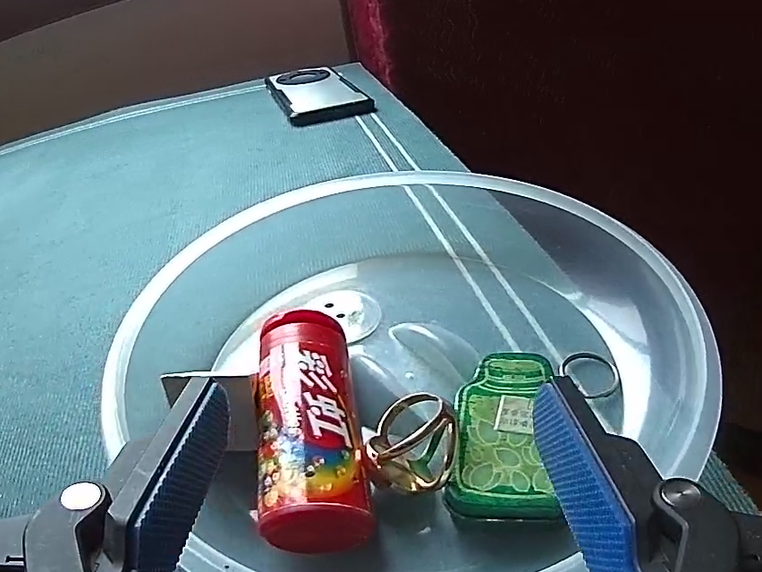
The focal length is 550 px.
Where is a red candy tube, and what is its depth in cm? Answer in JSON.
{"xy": [311, 436], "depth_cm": 16.0}
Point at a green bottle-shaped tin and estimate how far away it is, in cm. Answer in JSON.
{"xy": [503, 440], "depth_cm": 16.3}
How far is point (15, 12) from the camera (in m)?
0.622
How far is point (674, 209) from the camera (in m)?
0.729
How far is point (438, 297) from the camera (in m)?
0.258
